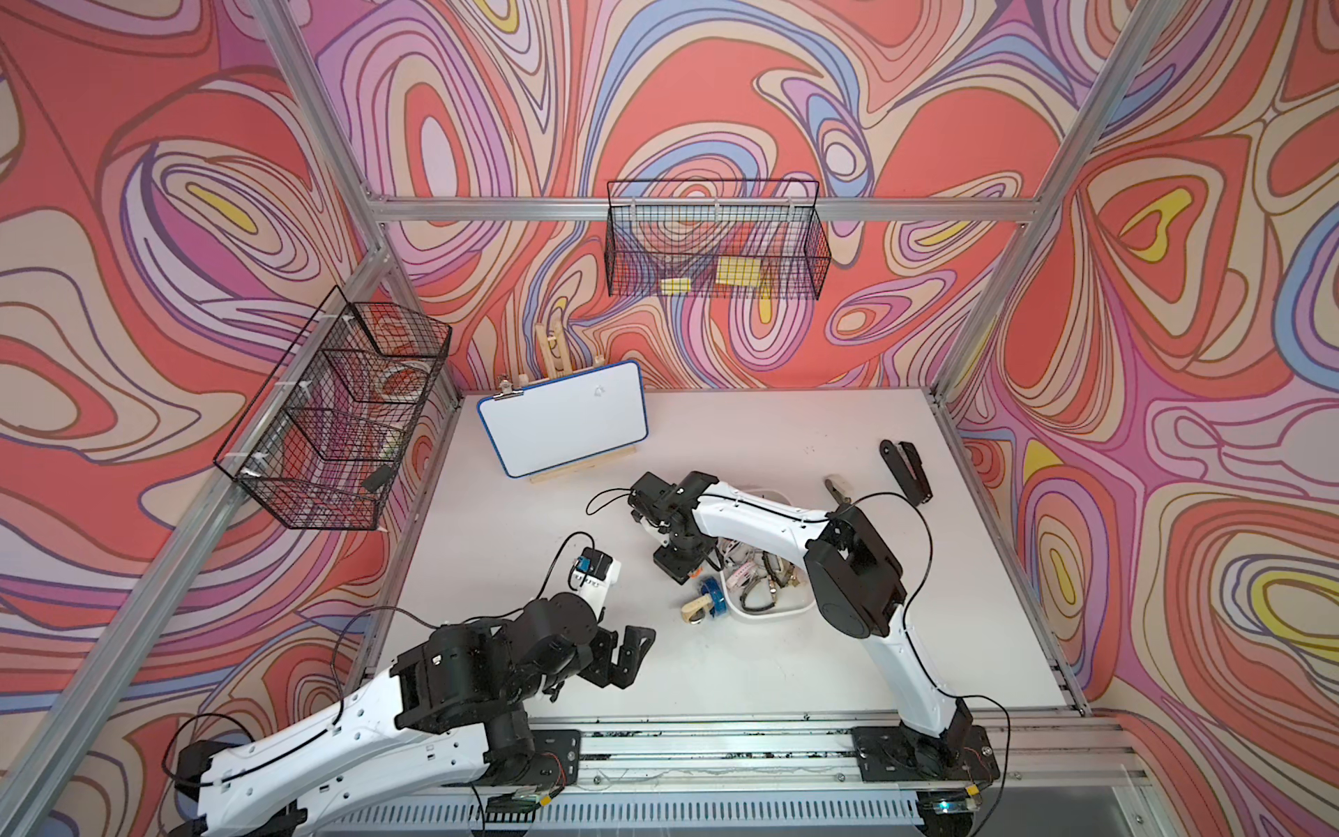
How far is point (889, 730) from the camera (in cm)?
76.6
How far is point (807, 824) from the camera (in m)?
0.705
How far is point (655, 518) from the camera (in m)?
0.781
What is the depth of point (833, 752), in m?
0.769
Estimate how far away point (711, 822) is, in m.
0.708
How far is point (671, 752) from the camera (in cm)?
76.1
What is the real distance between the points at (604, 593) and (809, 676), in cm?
42.2
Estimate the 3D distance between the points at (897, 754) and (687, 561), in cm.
41.1
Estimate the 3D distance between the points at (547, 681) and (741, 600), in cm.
43.9
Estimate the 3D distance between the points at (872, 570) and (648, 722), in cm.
46.0
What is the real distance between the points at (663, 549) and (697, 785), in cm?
34.0
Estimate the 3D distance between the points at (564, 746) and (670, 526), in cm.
37.4
